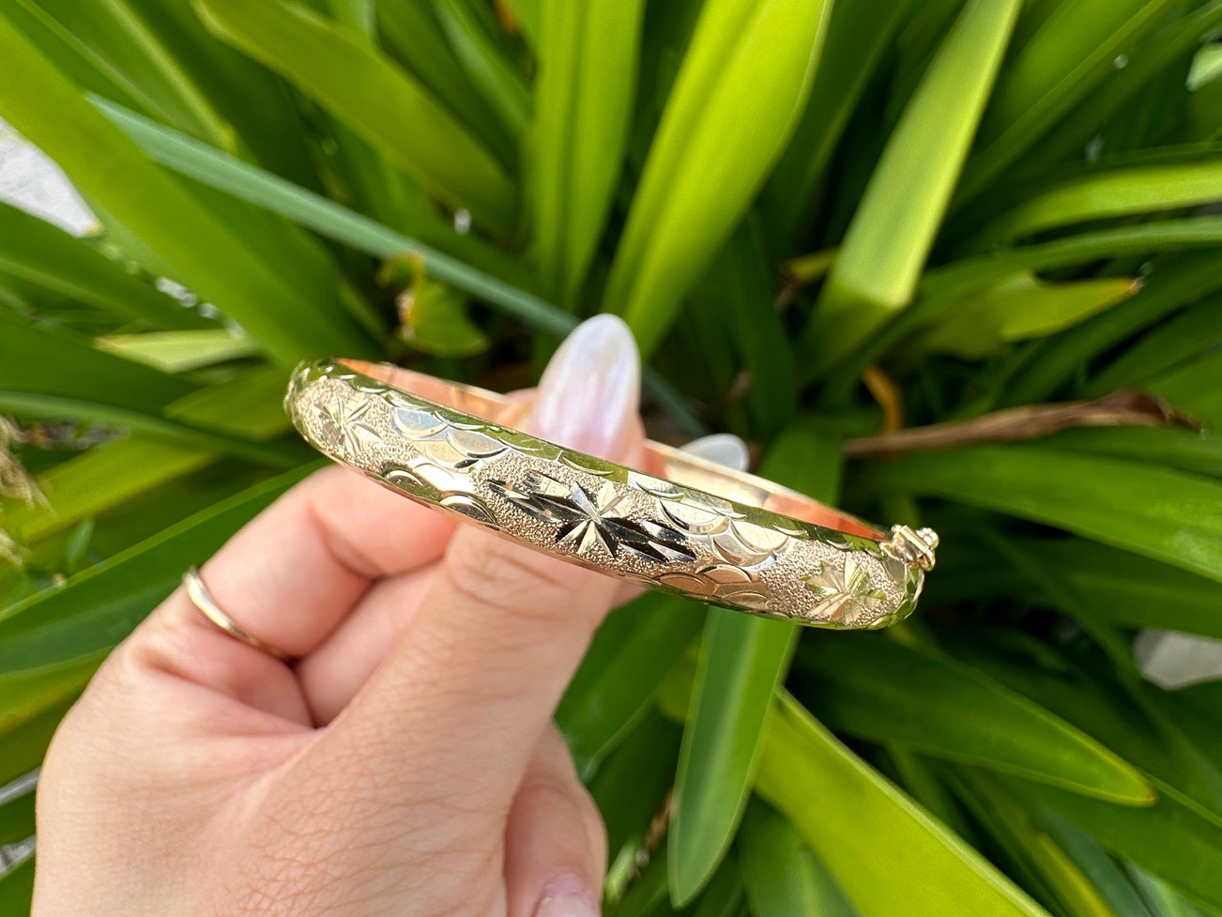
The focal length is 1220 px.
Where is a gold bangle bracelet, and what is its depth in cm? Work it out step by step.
Pixel: (612, 500)
Endpoints: (286, 397), (916, 598)
Apparent span = √((916 - 286)² + (598 - 397)²) = 661 px
Real span ≈ 6.3 cm
Depth = focal length × real span / apparent span = 1220 × 6.3 / 661 = 11.6 cm
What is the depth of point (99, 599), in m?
0.156
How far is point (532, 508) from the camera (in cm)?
11.4
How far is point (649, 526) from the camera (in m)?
0.114
